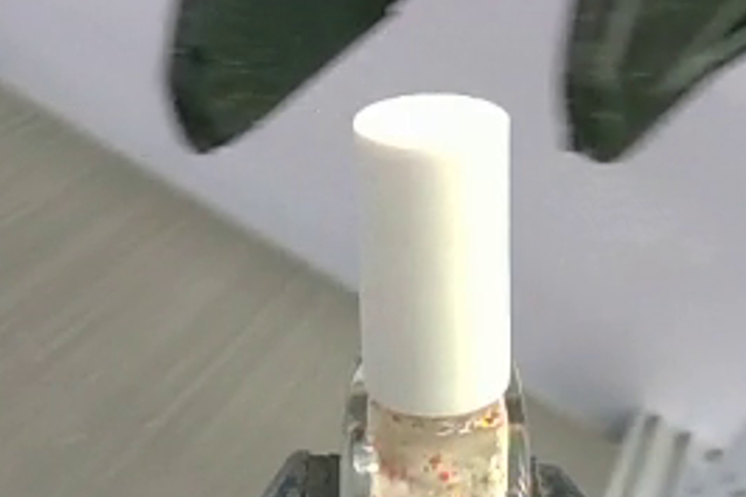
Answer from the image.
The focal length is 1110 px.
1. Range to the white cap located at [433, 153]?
It's roughly 101 mm from the lens.
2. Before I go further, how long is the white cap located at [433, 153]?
Around 33 mm long.
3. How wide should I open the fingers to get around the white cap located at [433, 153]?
It's about 15 mm across.
